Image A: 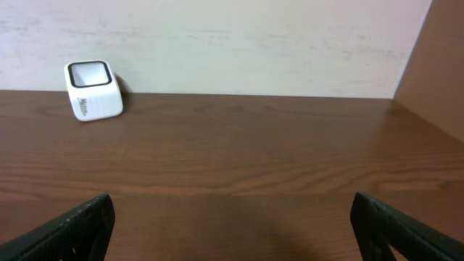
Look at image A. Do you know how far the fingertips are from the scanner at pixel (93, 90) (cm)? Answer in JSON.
{"value_cm": 44.6}

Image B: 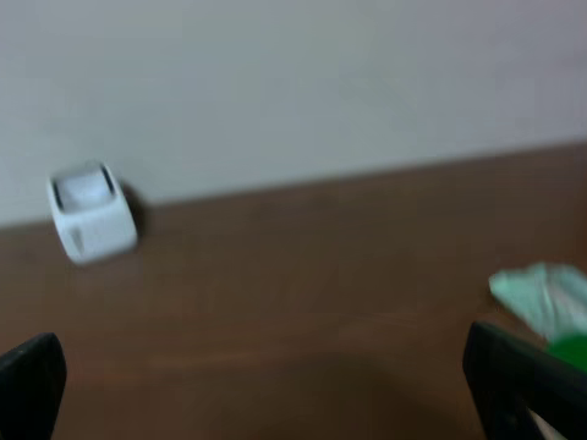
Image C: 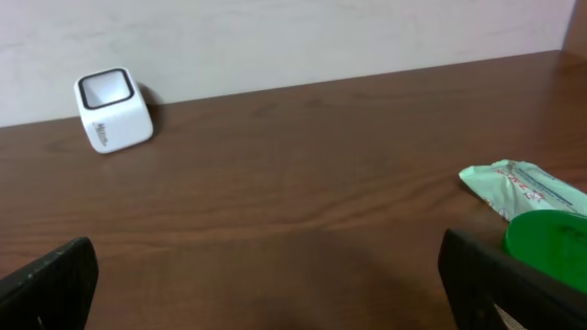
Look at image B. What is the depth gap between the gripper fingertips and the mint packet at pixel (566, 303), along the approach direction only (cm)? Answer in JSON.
{"value_cm": 17.0}

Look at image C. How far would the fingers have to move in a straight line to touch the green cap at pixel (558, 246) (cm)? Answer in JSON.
{"value_cm": 18.7}

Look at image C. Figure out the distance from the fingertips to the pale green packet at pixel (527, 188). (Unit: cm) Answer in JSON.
{"value_cm": 29.9}

